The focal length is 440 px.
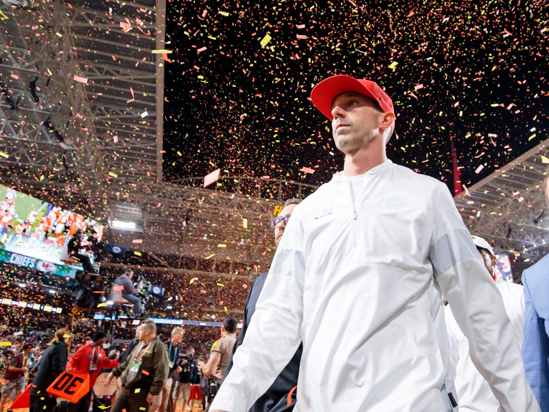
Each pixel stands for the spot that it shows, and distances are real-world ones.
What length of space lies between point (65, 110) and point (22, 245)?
24.4 ft

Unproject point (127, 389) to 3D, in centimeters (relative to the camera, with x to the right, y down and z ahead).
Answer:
(-188, 235, 560)

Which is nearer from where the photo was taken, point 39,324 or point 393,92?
point 393,92

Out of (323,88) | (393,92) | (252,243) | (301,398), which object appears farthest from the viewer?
(252,243)

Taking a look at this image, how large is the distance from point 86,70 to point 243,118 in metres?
4.67

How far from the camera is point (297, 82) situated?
11.2 meters

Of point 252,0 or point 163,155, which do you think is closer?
point 252,0

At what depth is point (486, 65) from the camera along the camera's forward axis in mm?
9569

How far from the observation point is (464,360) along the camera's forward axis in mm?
3034

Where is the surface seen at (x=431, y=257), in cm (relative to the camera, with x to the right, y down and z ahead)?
(51, 17, 140)

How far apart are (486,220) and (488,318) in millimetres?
16701

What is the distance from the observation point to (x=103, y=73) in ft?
35.5

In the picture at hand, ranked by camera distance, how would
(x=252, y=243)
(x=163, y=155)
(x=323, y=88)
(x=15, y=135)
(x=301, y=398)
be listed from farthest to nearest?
1. (x=252, y=243)
2. (x=163, y=155)
3. (x=15, y=135)
4. (x=323, y=88)
5. (x=301, y=398)

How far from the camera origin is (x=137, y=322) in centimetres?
2064

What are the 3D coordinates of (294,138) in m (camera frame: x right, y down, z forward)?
(0.69, -2.34, 15.39)

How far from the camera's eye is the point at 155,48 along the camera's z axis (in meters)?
9.88

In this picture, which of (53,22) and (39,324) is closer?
(53,22)

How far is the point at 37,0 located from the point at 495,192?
47.0 ft

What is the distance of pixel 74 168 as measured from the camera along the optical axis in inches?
556

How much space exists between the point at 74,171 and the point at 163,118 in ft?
13.6

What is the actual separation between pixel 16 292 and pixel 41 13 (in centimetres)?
1777

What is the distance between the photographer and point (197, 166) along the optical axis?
17.7m

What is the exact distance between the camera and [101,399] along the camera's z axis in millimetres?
9790
